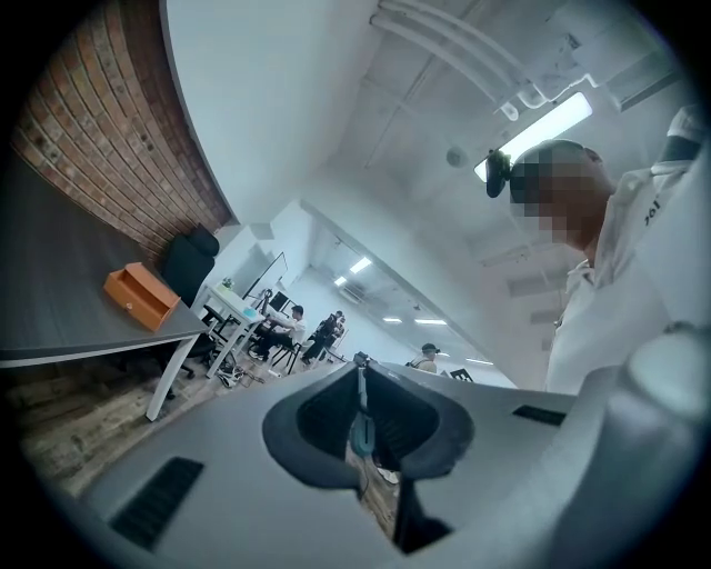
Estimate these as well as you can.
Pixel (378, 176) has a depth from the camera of 7.2 feet.
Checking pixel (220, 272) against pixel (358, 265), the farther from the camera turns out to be pixel (358, 265).
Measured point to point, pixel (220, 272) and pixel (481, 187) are 10.2 feet apart.
